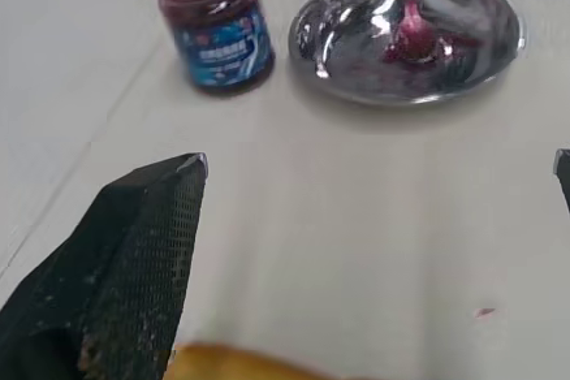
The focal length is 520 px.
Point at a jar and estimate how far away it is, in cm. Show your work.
Pixel: (212, 12)
Endpoints: (170, 29), (258, 0)
Size in pixels = sqrt((258 - 170)**2 + (29 - 0)**2) = 93 px
True size ~ 5.2 cm
Depth = focal length * true size / size in pixels = 520 * 5.2 / 93 = 29.1 cm
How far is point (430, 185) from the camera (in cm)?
25.5
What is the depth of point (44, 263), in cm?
6.3
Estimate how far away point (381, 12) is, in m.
0.347
